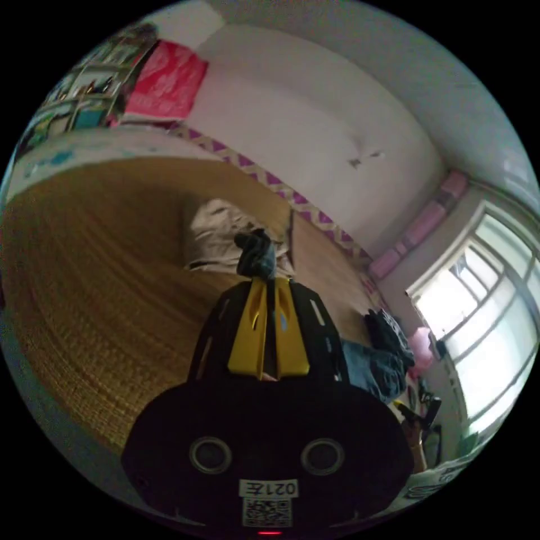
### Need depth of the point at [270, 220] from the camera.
around 102.0 centimeters

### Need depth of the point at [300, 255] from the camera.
around 94.7 centimeters

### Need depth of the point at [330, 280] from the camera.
around 98.6 centimeters

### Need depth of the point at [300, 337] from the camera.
around 7.4 centimeters

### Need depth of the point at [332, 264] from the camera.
around 127.5 centimeters

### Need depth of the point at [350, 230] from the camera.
around 204.6 centimeters

